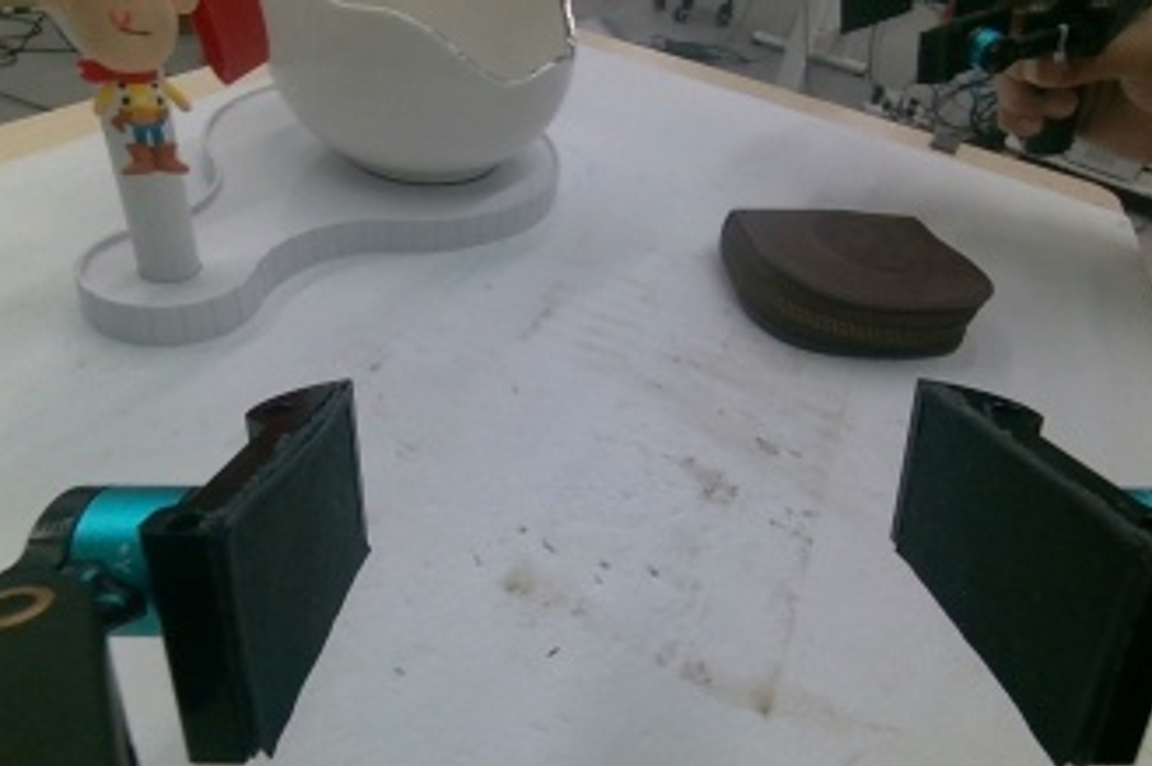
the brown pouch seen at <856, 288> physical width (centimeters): 11.0
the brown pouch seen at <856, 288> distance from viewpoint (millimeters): 303
